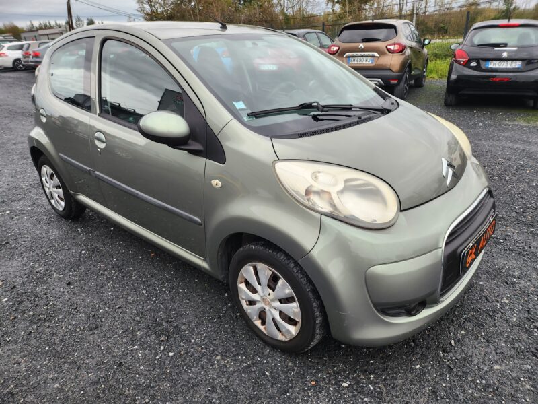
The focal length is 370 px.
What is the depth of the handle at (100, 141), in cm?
222.1
